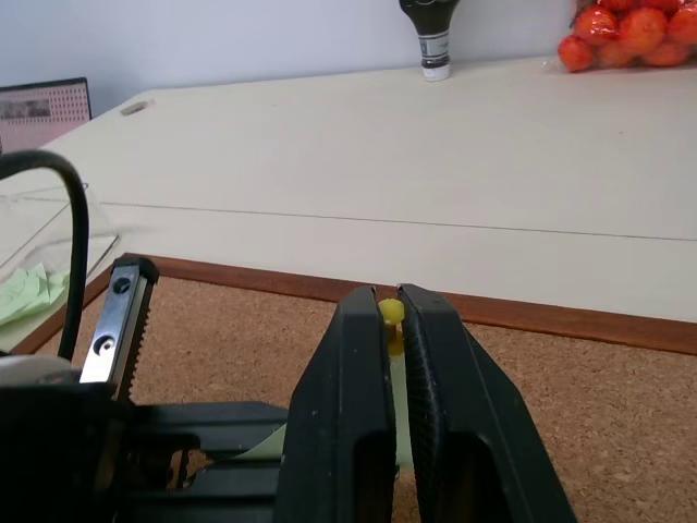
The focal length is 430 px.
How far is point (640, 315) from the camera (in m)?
0.213
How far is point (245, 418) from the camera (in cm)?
11.9
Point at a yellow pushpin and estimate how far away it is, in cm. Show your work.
Location: (393, 309)
Endpoints: (389, 298), (401, 355)
Apparent size = sqrt((401 - 389)**2 + (355 - 298)**2) = 58 px
True size ~ 1.2 cm
Distance from the camera = focal length * true size / apparent size = 430 * 1.2 / 58 = 8.9 cm
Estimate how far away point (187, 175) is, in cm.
47.3
